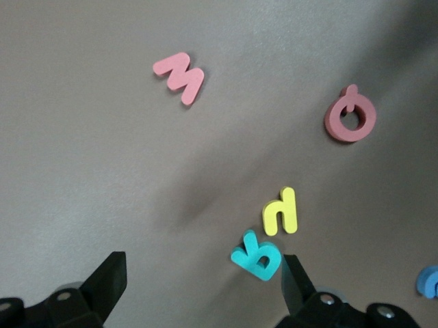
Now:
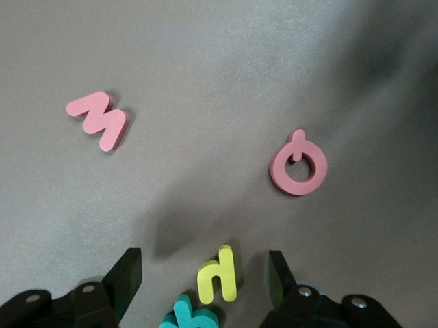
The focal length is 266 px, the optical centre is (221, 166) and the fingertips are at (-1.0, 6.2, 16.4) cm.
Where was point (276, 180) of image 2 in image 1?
[332, 129]
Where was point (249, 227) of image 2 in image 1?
[307, 171]
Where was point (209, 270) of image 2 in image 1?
[273, 206]
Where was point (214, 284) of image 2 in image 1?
[278, 218]
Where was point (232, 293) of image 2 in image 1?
[293, 226]
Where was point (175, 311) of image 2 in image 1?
[245, 242]
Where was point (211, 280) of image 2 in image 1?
[275, 215]
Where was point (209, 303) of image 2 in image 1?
[274, 234]
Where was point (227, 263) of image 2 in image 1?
[289, 200]
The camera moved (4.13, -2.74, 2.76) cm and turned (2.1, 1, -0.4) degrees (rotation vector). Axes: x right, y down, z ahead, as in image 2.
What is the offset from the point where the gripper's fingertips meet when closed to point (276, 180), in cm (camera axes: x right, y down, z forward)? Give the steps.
Same point in image 1: (332, 129)
Lens distortion: small
With the camera's turn undone = (332, 129) rotated by (-2.1, -1, 0.4) degrees = (326, 140)
Shift in x = 326 - 276 = 50 px
Pixels from centre = 326 - 221 = 105 px
Depth = (focal length × move right - pixels from centre × move ahead) / shift = (266 × 4.13 - 105 × 2.76) / 50 = (1098.58 - 289.8) / 50 = 808.78 / 50 = 16.2 cm
Right of the camera = (x - centre x) × depth / focal length = (276 - 221) × 16.2 / 266 = 3.3 cm
Down from the camera = (y - centre y) × depth / focal length = (180 - 166) × 16.2 / 266 = 0.9 cm
Offset = (right, down, depth) - fingertips = (3.3, 0.9, 16.2) - (-1.0, 6.2, 16.4) = (4.3, -5.3, -0.2) cm
Would closing now pinch that exact spot? no
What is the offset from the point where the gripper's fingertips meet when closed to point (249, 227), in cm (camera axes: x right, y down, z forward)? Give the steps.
Same point in image 1: (307, 171)
Lens distortion: small
With the camera's turn undone = (307, 171) rotated by (-2.1, -1, 0.4) degrees = (302, 181)
Shift in x = 302 - 249 = 53 px
Pixels from centre = 302 - 221 = 81 px
Depth = (focal length × move right - pixels from centre × move ahead) / shift = (266 × 4.13 - 81 × 2.76) / 53 = (1098.58 - 223.56) / 53 = 875.02 / 53 = 16.5 cm
Right of the camera = (x - centre x) × depth / focal length = (249 - 221) × 16.5 / 266 = 1.7 cm
Down from the camera = (y - centre y) × depth / focal length = (227 - 166) × 16.5 / 266 = 3.8 cm
Offset = (right, down, depth) - fingertips = (1.7, 3.8, 16.5) - (-1.0, 6.2, 16.4) = (2.7, -2.4, 0.1) cm
Would closing now pinch that exact spot? no
